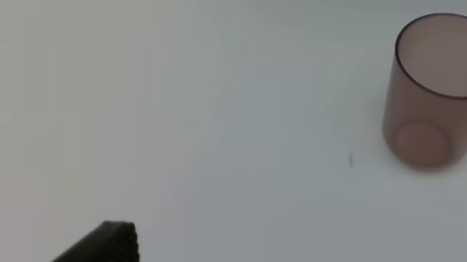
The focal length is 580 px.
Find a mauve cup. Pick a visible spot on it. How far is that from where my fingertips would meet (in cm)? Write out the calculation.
Where the fingertips would meet: pixel (328, 236), depth ≈ 12.4 cm
Mauve cup: pixel (453, 62), depth ≈ 38.8 cm
Ahead = object depth − fingertip depth = 38.8 − 12.4 = 26.4 cm
Right of the fingertips ≈ 9.0 cm
Down from the fingertips ≈ -5.2 cm
Distance = √(ahead² + right² + down²) = √(26.4² + 9.0² + (-5.2)²) = 28.4 cm
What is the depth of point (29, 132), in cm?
41.5
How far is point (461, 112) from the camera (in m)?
0.339
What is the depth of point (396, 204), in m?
0.393
